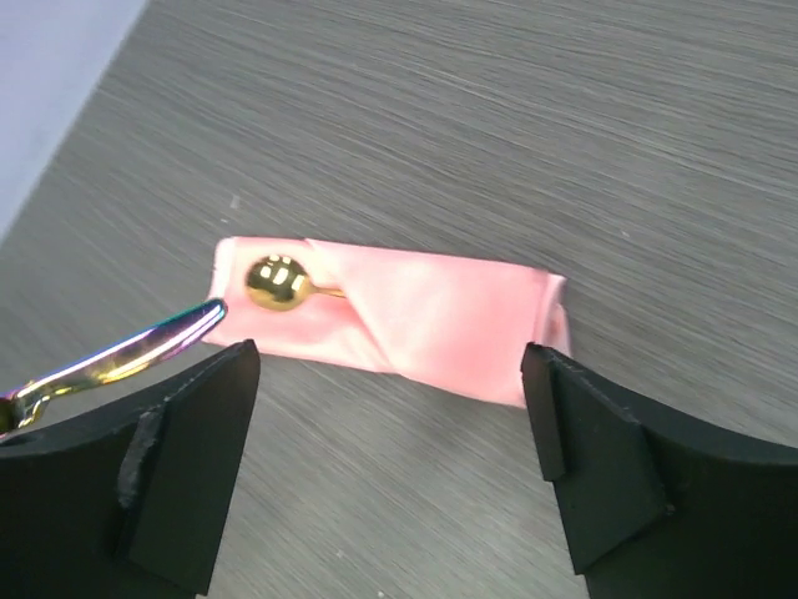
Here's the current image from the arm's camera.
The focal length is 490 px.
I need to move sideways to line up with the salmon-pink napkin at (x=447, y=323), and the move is 30 mm to the right.
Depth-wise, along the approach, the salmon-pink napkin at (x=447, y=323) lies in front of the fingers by 95 mm.
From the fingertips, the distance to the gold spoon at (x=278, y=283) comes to 209 mm.
